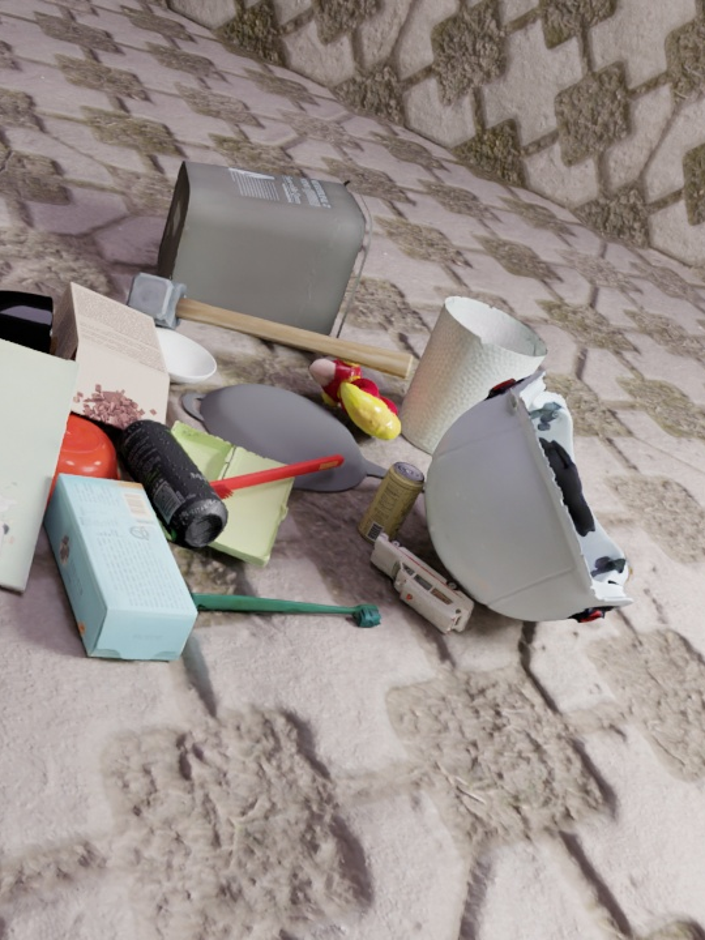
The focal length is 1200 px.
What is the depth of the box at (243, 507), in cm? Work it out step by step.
Edge pixels: (170, 431), (294, 482)
Actual size ≈ 12.5 cm
Apparent size = √((294 - 170)² + (482 - 431)²) = 134 px
Distance = focal length × actual size / apparent size = 1200 × 12.5 / 134 = 111.9 cm
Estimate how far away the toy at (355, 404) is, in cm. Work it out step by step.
Edge pixels: (318, 359), (392, 439)
Actual size ≈ 12.6 cm
Apparent size = √((392 - 318)² + (439 - 359)²) = 109 px
Distance = focal length × actual size / apparent size = 1200 × 12.6 / 109 = 138.7 cm
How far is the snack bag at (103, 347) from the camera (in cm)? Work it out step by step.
Edge pixels: (109, 298), (109, 425)
Actual size ≈ 12.4 cm
Apparent size = 425 - 298 = 127 px
Distance = focal length × actual size / apparent size = 1200 × 12.4 / 127 = 117.2 cm
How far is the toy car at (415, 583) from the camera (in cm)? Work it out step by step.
Edge pixels: (373, 548), (467, 623)
Actual size ≈ 11.3 cm
Apparent size = √((467 - 373)² + (623 - 548)²) = 120 px
Distance = focal length × actual size / apparent size = 1200 × 11.3 / 120 = 113.0 cm
